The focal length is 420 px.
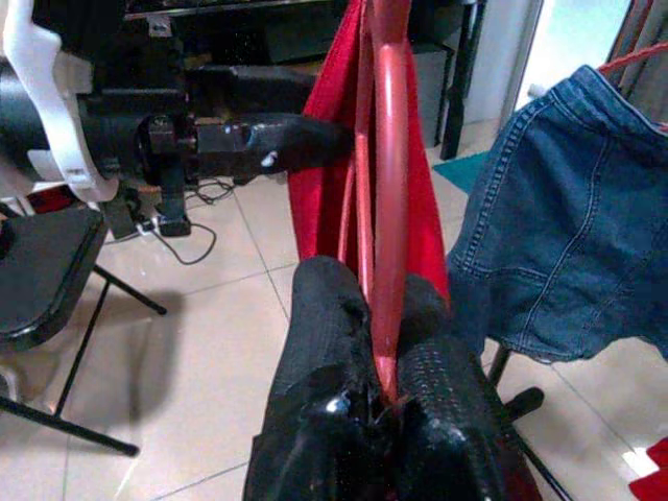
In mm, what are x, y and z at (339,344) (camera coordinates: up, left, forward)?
(-14, -1, 62)

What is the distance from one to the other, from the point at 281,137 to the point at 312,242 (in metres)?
0.042

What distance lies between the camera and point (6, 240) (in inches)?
33.75

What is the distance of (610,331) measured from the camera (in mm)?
499

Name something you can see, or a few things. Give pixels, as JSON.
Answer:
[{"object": "red hanger", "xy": [389, 189]}]

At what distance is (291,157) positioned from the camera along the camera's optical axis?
163mm

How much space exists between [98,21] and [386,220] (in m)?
0.133

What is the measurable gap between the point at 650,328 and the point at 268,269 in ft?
3.217

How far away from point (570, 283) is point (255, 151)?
440mm

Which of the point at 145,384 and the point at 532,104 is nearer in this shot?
the point at 532,104

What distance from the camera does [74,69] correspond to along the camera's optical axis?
14.1 cm

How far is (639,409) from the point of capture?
918 mm

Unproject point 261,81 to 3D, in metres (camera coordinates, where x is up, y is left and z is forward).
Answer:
(0.078, 0.035, 0.200)

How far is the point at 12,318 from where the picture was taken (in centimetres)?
68.8

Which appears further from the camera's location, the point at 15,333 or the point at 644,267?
the point at 15,333

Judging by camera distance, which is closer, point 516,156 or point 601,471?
point 516,156

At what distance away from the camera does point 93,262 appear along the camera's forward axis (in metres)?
0.836

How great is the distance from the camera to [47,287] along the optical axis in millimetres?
741
